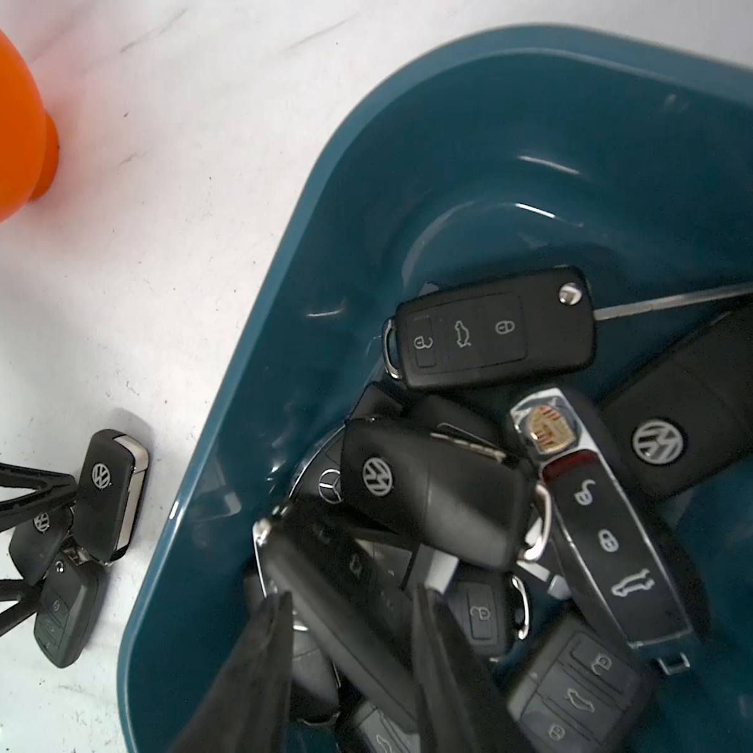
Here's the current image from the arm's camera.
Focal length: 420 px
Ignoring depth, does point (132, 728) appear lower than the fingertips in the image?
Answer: Yes
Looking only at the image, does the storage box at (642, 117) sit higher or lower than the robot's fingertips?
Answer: Higher
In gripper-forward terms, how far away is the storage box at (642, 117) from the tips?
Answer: Around 0.047m
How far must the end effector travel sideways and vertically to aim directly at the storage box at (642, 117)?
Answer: Right: 0.065m, up: 0.094m
